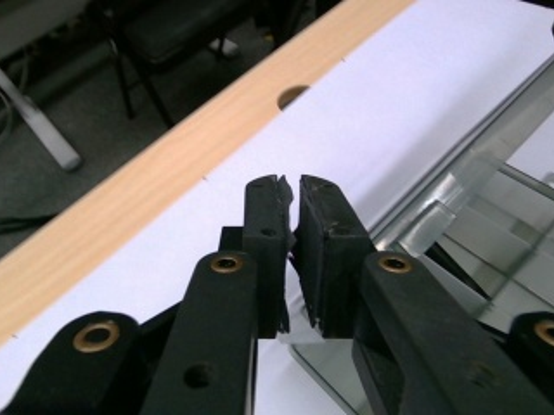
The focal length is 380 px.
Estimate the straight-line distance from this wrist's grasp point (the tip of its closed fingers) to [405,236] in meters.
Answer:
0.045

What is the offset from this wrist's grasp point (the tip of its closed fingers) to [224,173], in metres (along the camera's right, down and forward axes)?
(-0.055, -0.033, 0.236)

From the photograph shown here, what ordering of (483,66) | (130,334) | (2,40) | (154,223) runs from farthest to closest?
1. (2,40)
2. (483,66)
3. (154,223)
4. (130,334)

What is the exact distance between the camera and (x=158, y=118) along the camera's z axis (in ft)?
4.609

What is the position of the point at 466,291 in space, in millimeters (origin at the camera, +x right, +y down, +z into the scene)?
(111, 49, 224)

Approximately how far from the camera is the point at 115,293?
295 mm

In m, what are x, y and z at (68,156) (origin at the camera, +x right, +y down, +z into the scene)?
(-0.736, -0.180, 1.293)

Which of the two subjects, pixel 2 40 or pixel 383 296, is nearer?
pixel 383 296

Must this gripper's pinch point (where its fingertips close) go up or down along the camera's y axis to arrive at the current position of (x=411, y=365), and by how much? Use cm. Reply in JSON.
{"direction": "down", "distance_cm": 2.1}

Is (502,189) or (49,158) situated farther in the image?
(49,158)

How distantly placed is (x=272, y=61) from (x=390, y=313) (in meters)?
0.450

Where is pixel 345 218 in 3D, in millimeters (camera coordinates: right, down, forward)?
(16, 3, 89)

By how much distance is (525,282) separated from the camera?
25.6 centimetres

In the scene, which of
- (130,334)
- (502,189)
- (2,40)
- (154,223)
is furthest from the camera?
(2,40)

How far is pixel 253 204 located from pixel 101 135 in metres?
1.470

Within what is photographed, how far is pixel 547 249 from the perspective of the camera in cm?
27.3

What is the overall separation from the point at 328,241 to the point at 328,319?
19 millimetres

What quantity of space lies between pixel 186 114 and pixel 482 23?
1153 millimetres

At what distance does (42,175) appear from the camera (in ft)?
4.281

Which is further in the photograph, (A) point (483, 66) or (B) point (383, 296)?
(A) point (483, 66)

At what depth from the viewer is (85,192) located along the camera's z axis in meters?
1.246

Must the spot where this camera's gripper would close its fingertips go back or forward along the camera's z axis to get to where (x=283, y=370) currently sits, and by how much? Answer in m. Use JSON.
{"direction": "forward", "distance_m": 0.138}

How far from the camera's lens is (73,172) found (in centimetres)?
130.1

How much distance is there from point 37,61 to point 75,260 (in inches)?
71.39

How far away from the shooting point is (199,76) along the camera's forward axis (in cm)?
152.1

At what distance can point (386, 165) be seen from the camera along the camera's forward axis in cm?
33.0

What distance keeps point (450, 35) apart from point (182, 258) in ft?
1.204
